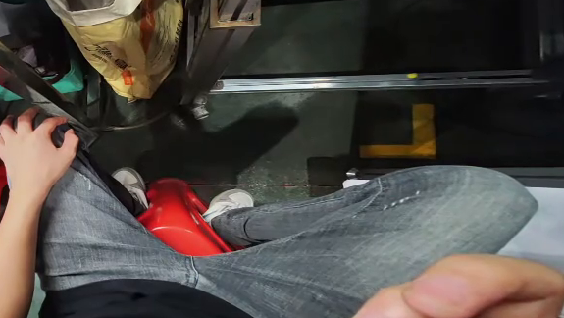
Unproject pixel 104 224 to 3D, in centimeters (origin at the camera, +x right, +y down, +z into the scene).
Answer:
(-20.0, 11.8, 36.9)

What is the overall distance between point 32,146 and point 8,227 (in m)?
0.136

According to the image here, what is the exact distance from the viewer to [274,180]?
112.6 cm

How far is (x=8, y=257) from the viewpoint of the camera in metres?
0.261

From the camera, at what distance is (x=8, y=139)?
0.304 meters

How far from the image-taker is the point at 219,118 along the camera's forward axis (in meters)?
1.079

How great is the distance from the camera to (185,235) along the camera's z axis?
50.0cm

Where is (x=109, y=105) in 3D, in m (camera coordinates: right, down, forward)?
(-0.487, -0.240, 0.930)

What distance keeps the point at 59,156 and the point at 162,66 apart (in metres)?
0.639

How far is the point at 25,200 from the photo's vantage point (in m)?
0.285

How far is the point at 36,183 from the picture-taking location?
0.292 meters

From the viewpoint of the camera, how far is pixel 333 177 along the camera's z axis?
3.926ft

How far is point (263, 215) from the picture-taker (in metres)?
0.660

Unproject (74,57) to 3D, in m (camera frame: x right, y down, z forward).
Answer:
(-0.458, -0.357, 0.677)
